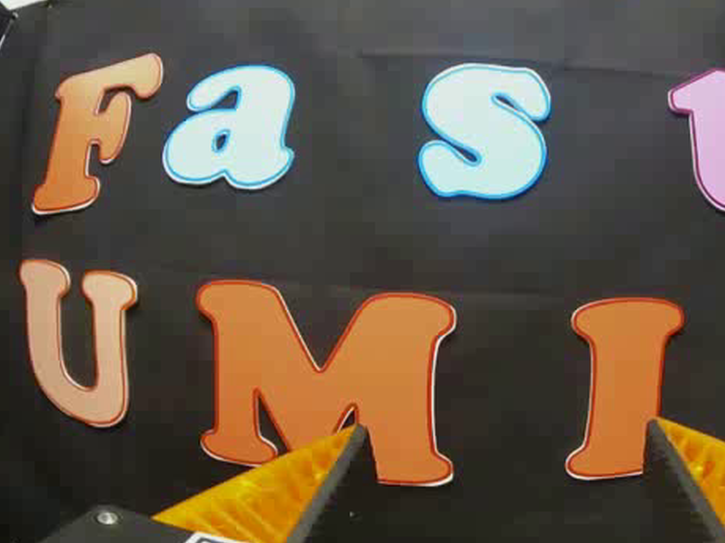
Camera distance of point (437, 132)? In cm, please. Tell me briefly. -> From the viewpoint of this photo, point (437, 132) is 67.5 centimeters away.
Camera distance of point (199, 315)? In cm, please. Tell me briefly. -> From the viewpoint of this photo, point (199, 315) is 69.1 centimeters away.
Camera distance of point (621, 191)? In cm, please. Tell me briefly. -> From the viewpoint of this photo, point (621, 191) is 61.6 centimeters away.
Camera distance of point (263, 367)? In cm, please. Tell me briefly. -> From the viewpoint of this photo, point (263, 367) is 66.0 centimeters away.
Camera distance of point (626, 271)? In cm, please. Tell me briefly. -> From the viewpoint of this photo, point (626, 271) is 59.8 centimeters away.
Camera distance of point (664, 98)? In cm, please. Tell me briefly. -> From the viewpoint of this photo, point (664, 98) is 62.9 centimeters away.
